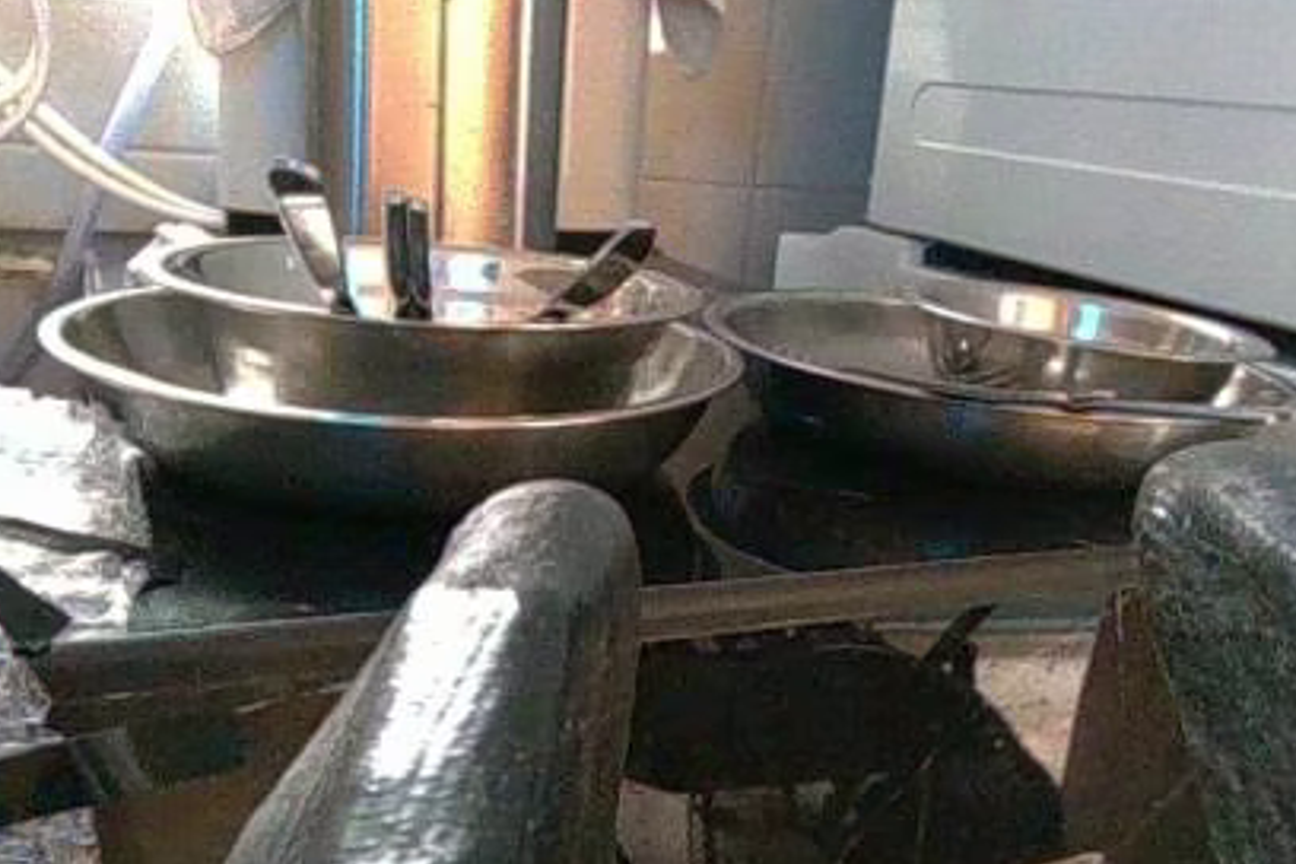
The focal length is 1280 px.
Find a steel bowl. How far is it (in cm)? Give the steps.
Location: (389, 436)
Edge pixels: (92, 388), (691, 428)
Apparent size = √((691 - 92)² + (428 - 388)²) = 600 px
Real size ≈ 13.9 cm
Distance = focal length · real size / apparent size = 1280 · 13.9 / 600 = 29.7 cm
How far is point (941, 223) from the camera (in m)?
0.65
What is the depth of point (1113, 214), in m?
0.54
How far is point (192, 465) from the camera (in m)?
0.29
